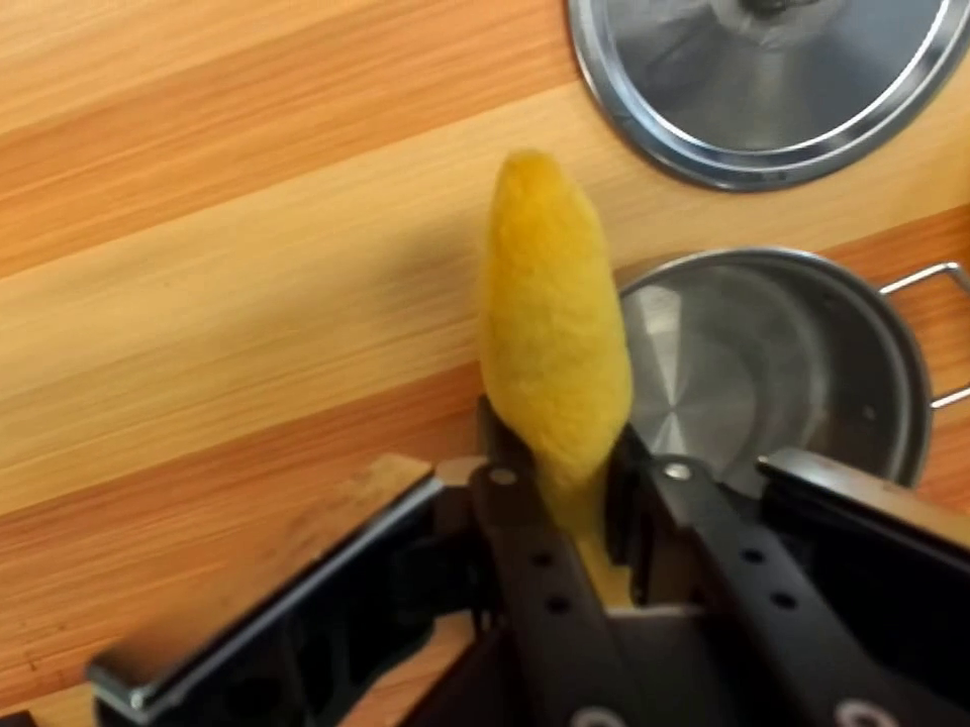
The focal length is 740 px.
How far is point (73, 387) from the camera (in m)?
0.197
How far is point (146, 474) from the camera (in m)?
0.206
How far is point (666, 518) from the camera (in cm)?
11.3
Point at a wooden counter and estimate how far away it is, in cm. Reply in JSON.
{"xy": [137, 292], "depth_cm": 19.0}
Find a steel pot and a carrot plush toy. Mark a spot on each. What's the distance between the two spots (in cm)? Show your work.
Steel pot: pixel (917, 404), depth ≈ 18.5 cm
Carrot plush toy: pixel (557, 312), depth ≈ 13.6 cm
Difference in the image plane ≈ 10.1 cm
Depth difference = 18.5 - 13.6 = 4.9 cm
Distance = √(difference in the image plane² + depth difference²) = √(10.1² + 4.9²) = 11.2 cm
